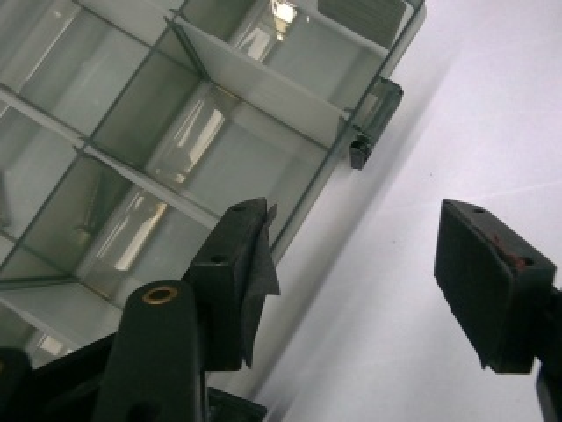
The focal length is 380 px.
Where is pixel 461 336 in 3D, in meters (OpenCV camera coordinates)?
(0.071, 0.049, 0.143)

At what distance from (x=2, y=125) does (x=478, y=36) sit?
0.201 meters

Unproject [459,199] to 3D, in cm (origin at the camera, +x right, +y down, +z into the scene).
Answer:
(7.3, -0.5, 15.0)

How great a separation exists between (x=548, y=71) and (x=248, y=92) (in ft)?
0.421

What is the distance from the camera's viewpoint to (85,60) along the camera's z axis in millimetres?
165

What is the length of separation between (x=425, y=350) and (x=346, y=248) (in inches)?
1.97

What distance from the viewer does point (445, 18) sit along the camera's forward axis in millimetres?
159

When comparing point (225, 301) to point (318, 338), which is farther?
point (318, 338)

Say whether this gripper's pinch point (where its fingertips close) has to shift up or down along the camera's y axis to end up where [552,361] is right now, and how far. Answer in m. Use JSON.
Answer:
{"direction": "down", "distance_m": 0.018}

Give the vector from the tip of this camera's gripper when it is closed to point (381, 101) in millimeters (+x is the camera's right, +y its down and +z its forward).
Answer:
(12, -43, 8)

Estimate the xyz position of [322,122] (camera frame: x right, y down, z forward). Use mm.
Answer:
(14, -30, 130)

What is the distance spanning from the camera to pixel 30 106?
0.162 metres

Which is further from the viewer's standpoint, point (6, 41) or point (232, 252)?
point (6, 41)

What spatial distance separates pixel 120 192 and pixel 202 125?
0.041 meters

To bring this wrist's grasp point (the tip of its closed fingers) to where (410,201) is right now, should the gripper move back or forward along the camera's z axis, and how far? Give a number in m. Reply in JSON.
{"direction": "forward", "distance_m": 0.039}

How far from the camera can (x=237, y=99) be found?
0.159 metres

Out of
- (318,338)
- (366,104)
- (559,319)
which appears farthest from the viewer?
(318,338)

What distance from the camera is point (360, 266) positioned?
0.489ft

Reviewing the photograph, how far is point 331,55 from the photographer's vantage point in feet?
0.521

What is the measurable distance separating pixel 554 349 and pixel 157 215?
0.136m

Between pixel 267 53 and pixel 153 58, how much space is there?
0.054 m

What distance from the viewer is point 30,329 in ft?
0.489

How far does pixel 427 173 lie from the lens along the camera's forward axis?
0.497 ft

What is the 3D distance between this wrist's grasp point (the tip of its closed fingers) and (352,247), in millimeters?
40

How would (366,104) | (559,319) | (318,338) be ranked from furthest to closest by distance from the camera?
(318,338), (366,104), (559,319)

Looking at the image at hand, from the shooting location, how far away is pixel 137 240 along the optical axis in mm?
155

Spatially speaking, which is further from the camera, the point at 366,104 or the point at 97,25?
the point at 97,25
